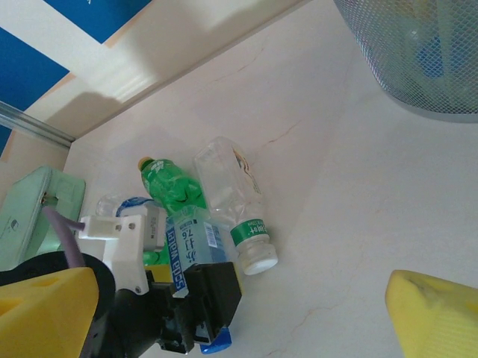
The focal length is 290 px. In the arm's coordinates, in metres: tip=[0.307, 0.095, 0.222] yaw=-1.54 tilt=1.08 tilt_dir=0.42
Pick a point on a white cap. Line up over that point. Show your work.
White cap: at (258, 259)
Going straight down, the gripper lands at: (384, 314)
Gap right in the picture: about -0.103 m
Gap up in the picture: about 0.052 m
Picture right, in the arm's axes = (cos(yaw), sin(yaw)) = (cos(-1.54), sin(-1.54)) = (0.031, -1.000)
Picture up, in the arm's axes = (-sin(yaw), cos(yaw)) = (1.000, 0.031)
Move = gap right * picture right + gap up * picture up = -0.103 * (0.031, -1.000) + 0.052 * (1.000, 0.031) = (0.049, 0.105) m
Target = tip + move = (0.307, 0.095) + (0.049, 0.105) = (0.356, 0.200) m
Length of the move = sqrt(0.049^2 + 0.105^2) = 0.116 m
Lined up already (within 0.02 m)? 0.116 >= 0.02, so no
